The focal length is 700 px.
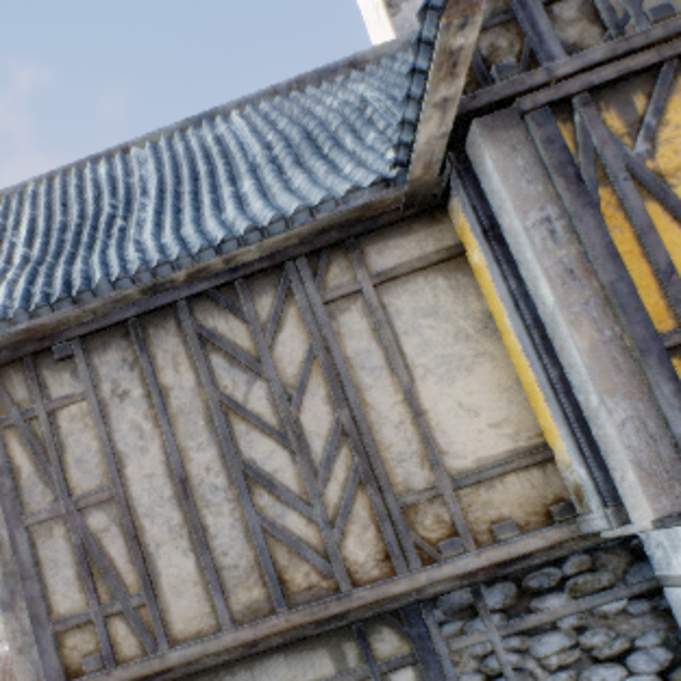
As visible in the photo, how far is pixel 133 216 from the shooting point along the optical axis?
7.14 m

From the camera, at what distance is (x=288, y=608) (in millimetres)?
5124

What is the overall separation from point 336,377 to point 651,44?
3.07 meters

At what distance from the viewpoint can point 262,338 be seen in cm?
584

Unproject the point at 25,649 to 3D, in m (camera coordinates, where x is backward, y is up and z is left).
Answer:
(-4.95, -2.47, 2.53)

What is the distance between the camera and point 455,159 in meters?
5.81

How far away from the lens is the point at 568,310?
507cm

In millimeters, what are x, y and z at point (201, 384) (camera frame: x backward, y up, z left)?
(-5732, -375, 1182)

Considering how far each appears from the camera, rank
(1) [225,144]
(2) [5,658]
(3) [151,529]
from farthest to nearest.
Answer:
(2) [5,658], (1) [225,144], (3) [151,529]

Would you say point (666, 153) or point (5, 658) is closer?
point (666, 153)

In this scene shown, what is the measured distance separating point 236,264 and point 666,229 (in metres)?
3.06

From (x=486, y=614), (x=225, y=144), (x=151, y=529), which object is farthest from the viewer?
(x=225, y=144)

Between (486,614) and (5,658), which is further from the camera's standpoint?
(5,658)

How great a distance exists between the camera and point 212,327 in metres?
5.90

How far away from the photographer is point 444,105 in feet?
16.7

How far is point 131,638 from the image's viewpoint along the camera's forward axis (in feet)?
16.4

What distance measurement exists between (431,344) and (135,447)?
255 centimetres

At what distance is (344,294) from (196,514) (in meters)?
2.18

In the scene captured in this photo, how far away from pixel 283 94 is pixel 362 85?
1.11 metres

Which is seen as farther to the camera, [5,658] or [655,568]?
[5,658]

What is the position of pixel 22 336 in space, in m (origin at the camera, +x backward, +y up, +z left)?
(-5.54, 0.04, 2.65)

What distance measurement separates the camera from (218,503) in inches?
212

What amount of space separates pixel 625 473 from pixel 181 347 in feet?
11.2
